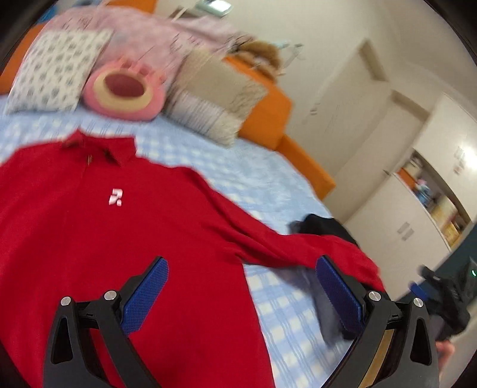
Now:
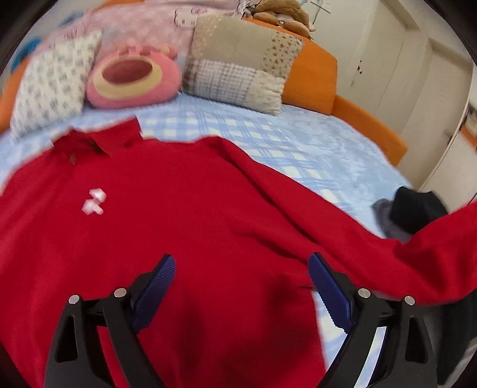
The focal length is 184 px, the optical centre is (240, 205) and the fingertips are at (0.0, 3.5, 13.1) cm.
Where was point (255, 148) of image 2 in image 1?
[210, 177]
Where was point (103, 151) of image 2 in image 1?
[116, 161]
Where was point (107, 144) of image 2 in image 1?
[118, 156]
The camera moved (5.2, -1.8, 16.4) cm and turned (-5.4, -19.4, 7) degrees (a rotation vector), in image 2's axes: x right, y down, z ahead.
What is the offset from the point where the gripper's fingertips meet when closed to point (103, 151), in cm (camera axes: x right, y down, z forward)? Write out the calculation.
Same point in image 1: (116, 161)
Lens distortion: noticeable, but triangulation still works here
With the camera's turn undone = (116, 161) rotated by (5.4, 19.4, -7) degrees = (186, 160)
Disparity in x = 186 - 103 = 83 px
Pixels from centre = 186 - 240 = -54 px
Depth = (focal length * move right - pixels from centre * move ahead) / disparity = (184 * 5.2 - (-54) * 16.4) / 83 = (956.8 - (-885.6)) / 83 = 1842.4 / 83 = 22.2 cm
Right of the camera ≈ -21.7 cm
Down from the camera ≈ -8.6 cm
From the fingertips = (right, down, depth) - fingertips = (-21.7, -8.6, 22.2) - (0.0, 3.5, 13.1) = (-21.7, -12.1, 9.1) cm
Would closing now pinch that exact spot? no
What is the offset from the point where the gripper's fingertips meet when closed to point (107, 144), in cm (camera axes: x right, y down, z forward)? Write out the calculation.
Same point in image 1: (118, 156)
Lens distortion: noticeable, but triangulation still works here
With the camera's turn undone = (118, 156) rotated by (5.4, 19.4, -7) degrees = (187, 156)
Disparity in x = 187 - 107 = 80 px
Pixels from centre = 187 - 240 = -53 px
Depth = (focal length * move right - pixels from centre * move ahead) / disparity = (184 * 5.2 - (-53) * 16.4) / 80 = (956.8 - (-869.2)) / 80 = 1826 / 80 = 22.8 cm
Right of the camera ≈ -21.6 cm
Down from the camera ≈ -10.0 cm
From the fingertips = (right, down, depth) - fingertips = (-21.6, -10.0, 22.8) - (0.0, 3.5, 13.1) = (-21.6, -13.5, 9.7) cm
Would closing now pinch that exact spot? no
